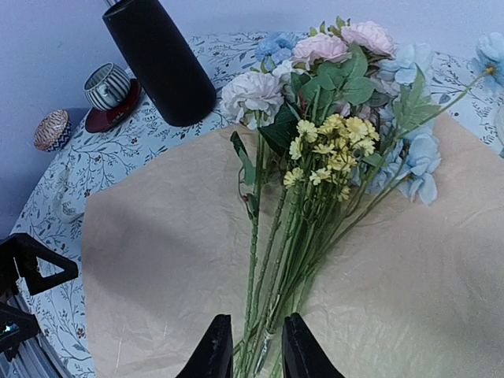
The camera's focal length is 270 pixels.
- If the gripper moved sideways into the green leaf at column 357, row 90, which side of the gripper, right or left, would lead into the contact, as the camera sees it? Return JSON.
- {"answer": "right"}
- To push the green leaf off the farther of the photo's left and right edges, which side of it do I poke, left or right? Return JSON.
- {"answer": "right"}
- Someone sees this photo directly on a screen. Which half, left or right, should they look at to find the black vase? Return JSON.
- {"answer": "left"}
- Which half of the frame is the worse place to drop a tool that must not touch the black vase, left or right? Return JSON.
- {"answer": "left"}
